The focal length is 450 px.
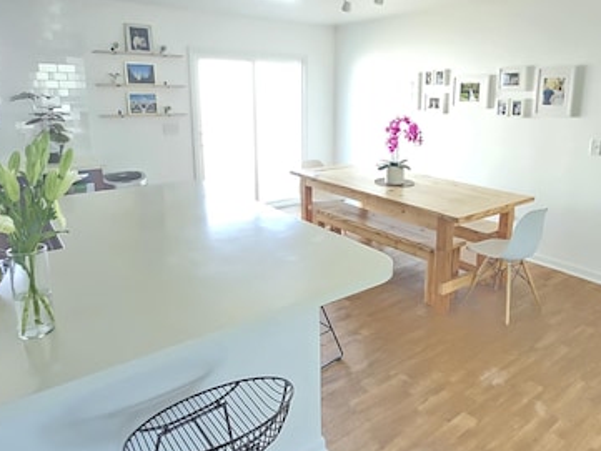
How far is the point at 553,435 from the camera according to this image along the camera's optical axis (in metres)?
2.07

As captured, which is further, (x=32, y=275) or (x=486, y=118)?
(x=486, y=118)

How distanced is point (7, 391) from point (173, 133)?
13.9 feet

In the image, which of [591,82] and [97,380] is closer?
[97,380]

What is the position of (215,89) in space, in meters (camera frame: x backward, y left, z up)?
(-5.07, 0.93, 1.56)

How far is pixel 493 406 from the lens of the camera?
2267 mm

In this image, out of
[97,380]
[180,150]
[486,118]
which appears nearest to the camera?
[97,380]

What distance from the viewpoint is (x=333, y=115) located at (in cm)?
597

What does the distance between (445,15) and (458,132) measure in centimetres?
116

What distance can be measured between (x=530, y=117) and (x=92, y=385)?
12.4 feet

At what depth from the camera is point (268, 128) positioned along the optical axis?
560 cm

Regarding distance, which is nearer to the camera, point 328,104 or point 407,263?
point 407,263

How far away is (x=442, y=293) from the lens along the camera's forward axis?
10.3 ft

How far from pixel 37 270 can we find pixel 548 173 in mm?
3719

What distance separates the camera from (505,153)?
3922 mm

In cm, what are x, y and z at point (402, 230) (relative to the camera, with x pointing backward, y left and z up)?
(-369, -85, -2)

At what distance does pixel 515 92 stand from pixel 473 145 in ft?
2.17

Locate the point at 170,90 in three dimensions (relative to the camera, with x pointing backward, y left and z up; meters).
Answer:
(-4.79, 1.34, 1.45)

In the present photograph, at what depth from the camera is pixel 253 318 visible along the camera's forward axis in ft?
4.02

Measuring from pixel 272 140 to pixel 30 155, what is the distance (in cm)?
473

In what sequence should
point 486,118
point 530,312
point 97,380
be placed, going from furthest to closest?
point 486,118 > point 530,312 > point 97,380

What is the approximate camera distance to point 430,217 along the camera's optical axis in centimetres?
315

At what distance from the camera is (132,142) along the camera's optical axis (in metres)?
4.73
